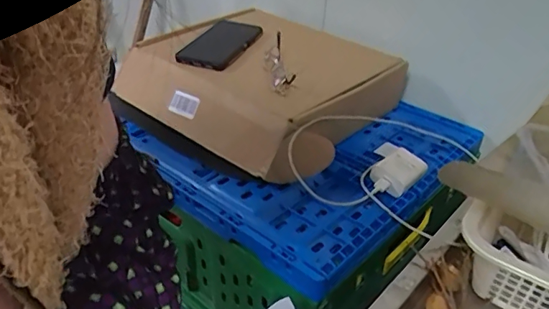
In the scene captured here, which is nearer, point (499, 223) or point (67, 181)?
point (67, 181)

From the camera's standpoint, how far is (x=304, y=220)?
1.826 feet

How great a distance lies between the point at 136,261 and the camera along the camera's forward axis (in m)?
0.313

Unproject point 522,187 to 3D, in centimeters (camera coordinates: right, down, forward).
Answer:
(21.8, 2.9, 42.5)

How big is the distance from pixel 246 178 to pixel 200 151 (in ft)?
0.270

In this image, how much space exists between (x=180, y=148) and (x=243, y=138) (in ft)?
0.322

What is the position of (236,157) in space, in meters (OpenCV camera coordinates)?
(-0.048, 0.003, 0.599)

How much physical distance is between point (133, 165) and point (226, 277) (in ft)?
0.930

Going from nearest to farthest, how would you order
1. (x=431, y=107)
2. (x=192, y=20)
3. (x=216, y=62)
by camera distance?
(x=216, y=62), (x=431, y=107), (x=192, y=20)

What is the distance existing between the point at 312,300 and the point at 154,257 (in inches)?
8.37

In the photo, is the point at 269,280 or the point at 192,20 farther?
the point at 192,20

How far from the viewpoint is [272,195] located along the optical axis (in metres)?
0.580

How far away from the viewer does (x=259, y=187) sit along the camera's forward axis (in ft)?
1.919

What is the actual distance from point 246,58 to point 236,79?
7.3 cm

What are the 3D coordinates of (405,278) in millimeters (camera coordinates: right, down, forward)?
(131, 124, 485)

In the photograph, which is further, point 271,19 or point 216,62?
point 271,19

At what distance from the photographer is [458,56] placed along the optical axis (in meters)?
0.681

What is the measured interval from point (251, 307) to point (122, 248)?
303 mm

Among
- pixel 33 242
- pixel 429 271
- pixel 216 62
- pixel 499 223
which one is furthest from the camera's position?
pixel 216 62

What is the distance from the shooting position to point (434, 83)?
784 millimetres

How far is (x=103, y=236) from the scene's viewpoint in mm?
313

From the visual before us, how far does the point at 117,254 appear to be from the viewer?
31.0cm

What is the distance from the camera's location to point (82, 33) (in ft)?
0.734
